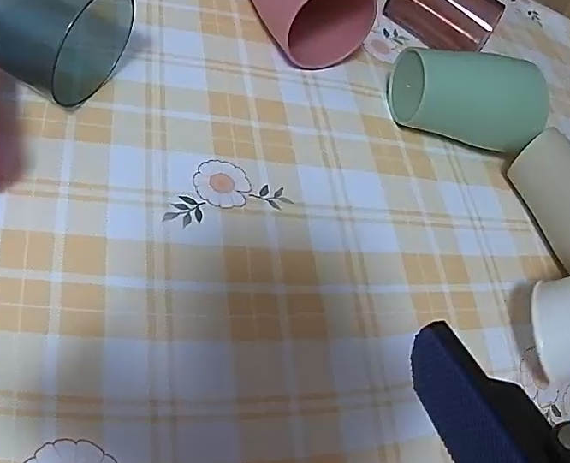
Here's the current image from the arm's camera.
[request] What is the depth value of the point at x=286, y=411 (m)?
[reply] 0.228
[request] What is the depth value of the point at x=412, y=160 (m)?
[reply] 0.346
[request] What is the depth value of the point at x=219, y=219 (m)?
[reply] 0.264
[request] What is the depth value of the point at x=387, y=422 (m)?
[reply] 0.244
[request] What is the depth value of the point at x=315, y=335 (m)?
[reply] 0.252
[request] What is the depth value of the point at x=27, y=186 (m)?
[reply] 0.230
[request] Camera distance of the point at x=564, y=376 (m)?
[reply] 0.266
